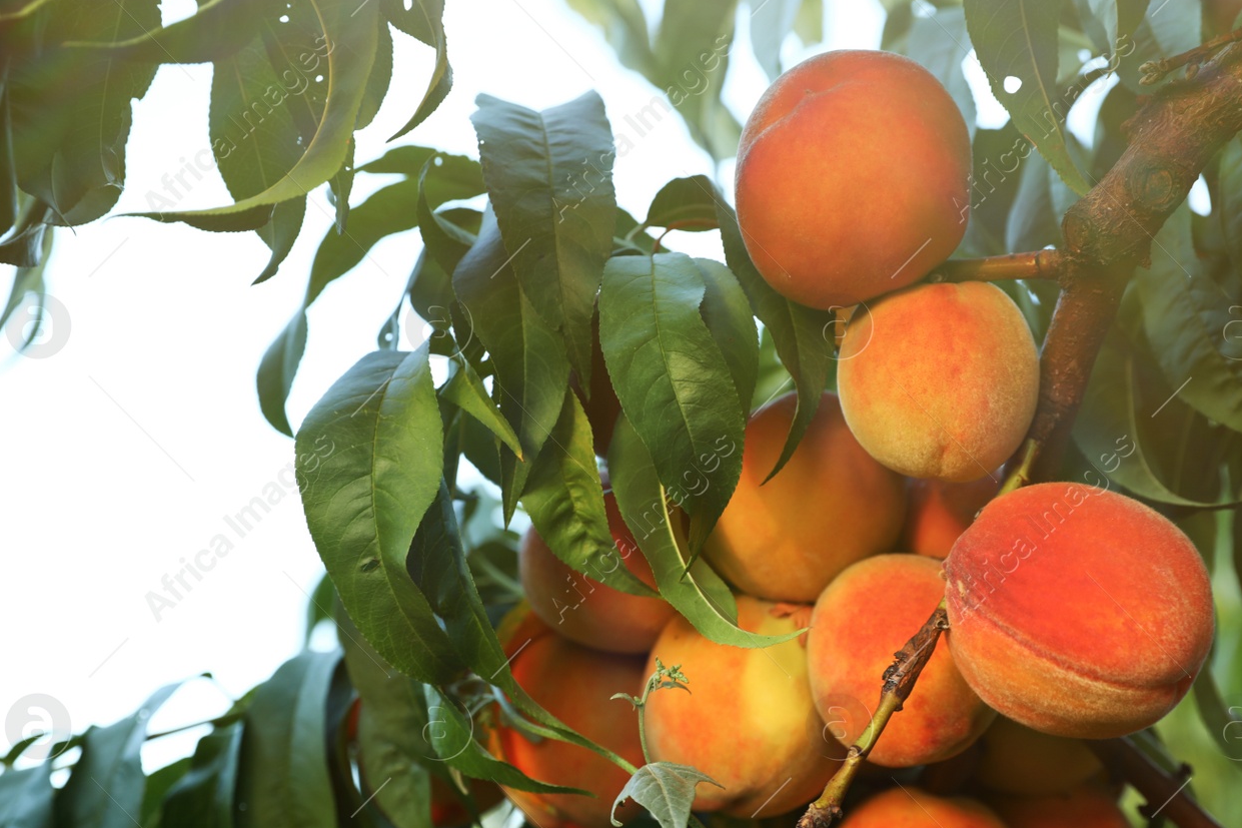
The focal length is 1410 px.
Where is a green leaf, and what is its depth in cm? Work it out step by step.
Location: (379, 503)
Edge pixels: (363, 358), (401, 669)
Size in the image = sqrt((401 - 363)^2 + (669 - 358)^2) = 313 px
Real size: about 8.0 cm
Depth = focal length * real size / size in the image = 1410 * 8.0 / 313 = 36.0 cm
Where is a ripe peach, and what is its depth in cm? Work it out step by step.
Location: (1077, 612)
Edge pixels: (952, 551), (1199, 666)
Size in the image = sqrt((1199 - 952)^2 + (666 - 551)^2) = 272 px
Real size: about 7.1 cm
Depth = focal length * real size / size in the image = 1410 * 7.1 / 272 = 36.8 cm
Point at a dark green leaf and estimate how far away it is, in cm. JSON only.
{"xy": [289, 804], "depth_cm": 50.9}
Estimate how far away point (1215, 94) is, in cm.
36.1
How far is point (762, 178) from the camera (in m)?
0.401
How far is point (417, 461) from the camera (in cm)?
36.2
